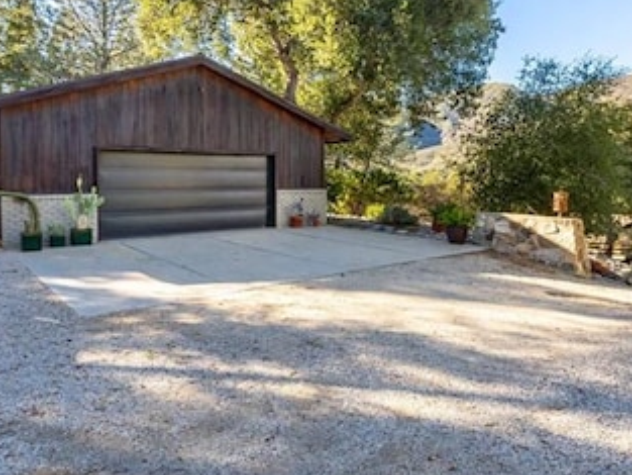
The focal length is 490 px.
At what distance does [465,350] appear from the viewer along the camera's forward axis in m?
4.38

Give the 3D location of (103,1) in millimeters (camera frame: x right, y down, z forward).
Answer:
(-11279, -12757, 25023)

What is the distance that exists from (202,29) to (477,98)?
10911mm

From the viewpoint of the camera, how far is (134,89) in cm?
1031

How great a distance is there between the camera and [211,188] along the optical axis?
11.7 m

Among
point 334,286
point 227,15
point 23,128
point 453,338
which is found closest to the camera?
point 453,338

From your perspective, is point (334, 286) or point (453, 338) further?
point (334, 286)

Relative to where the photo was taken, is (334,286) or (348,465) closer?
(348,465)

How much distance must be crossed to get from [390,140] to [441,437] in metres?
16.4

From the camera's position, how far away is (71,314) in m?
5.25

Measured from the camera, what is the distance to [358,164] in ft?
60.6

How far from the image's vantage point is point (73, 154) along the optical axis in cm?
982

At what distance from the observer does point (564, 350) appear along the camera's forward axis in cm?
442

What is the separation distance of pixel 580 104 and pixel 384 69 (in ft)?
18.6

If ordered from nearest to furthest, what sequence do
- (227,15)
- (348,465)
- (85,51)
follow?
(348,465)
(227,15)
(85,51)

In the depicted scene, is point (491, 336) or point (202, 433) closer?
point (202, 433)

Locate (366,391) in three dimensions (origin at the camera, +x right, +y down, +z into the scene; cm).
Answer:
(37, 106, 357)

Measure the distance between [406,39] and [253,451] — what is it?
1323 cm

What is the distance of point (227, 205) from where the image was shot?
39.5 ft

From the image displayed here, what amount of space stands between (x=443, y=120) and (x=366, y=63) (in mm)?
3622

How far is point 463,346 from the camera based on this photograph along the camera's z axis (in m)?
4.48

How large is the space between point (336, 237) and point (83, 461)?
28.6ft

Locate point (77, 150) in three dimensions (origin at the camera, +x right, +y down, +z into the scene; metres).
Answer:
(-4.82, -1.83, 9.86)
